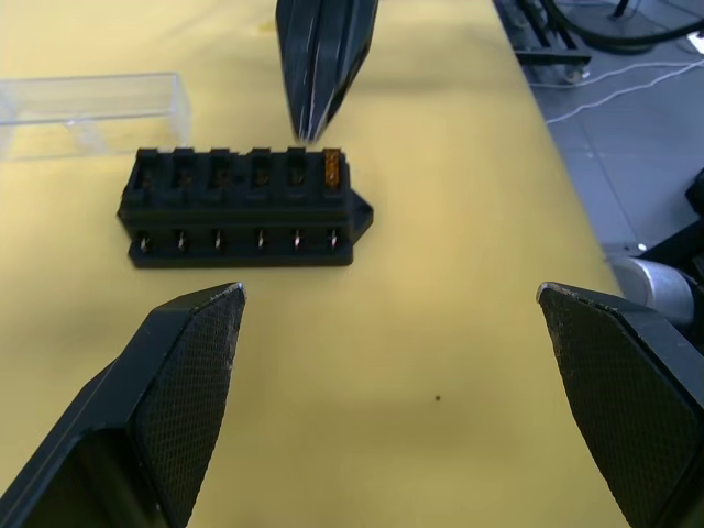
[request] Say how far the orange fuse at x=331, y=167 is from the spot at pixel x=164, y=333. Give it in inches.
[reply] The actual distance between the orange fuse at x=331, y=167 and the spot at pixel x=164, y=333 is close to 4.6 in.
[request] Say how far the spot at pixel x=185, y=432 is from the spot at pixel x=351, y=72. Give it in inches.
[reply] The actual distance between the spot at pixel x=185, y=432 and the spot at pixel x=351, y=72 is close to 4.8 in.
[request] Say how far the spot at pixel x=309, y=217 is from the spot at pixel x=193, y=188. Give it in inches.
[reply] The actual distance between the spot at pixel x=309, y=217 and the spot at pixel x=193, y=188 is close to 1.9 in.
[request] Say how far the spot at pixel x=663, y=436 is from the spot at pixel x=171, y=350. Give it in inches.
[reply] The actual distance between the spot at pixel x=663, y=436 and the spot at pixel x=171, y=350 is close to 2.9 in.
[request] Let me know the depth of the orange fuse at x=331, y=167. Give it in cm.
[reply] From the viewpoint of this photo, the orange fuse at x=331, y=167 is 17.3 cm away.
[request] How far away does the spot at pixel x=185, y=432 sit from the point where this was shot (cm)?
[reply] From the lens, the spot at pixel x=185, y=432 is about 6.8 cm away.
